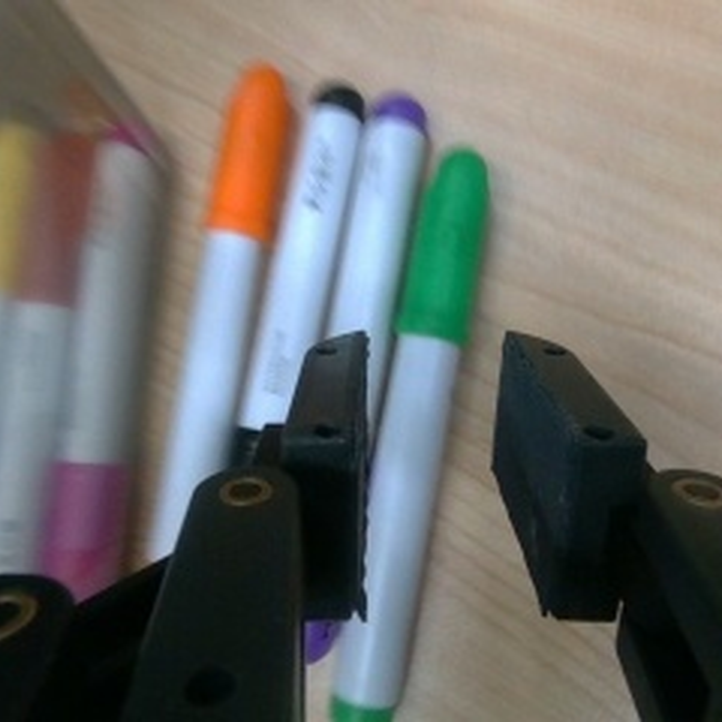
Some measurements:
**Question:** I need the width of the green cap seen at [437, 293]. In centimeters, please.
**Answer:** approx. 1.5cm

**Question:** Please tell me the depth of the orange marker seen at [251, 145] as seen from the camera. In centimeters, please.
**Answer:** approx. 16.5cm

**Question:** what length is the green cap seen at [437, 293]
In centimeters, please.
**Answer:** approx. 4.5cm

